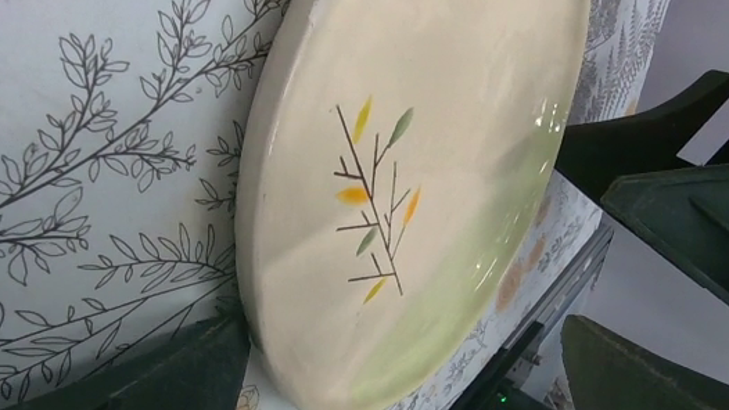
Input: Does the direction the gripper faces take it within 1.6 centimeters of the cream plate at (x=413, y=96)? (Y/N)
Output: N
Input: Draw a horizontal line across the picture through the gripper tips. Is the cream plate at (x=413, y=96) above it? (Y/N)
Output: Y
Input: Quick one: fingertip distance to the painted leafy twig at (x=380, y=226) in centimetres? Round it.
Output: ~4 centimeters
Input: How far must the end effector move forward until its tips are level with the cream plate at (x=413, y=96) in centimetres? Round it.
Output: ~6 centimeters
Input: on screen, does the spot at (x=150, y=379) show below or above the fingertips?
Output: below
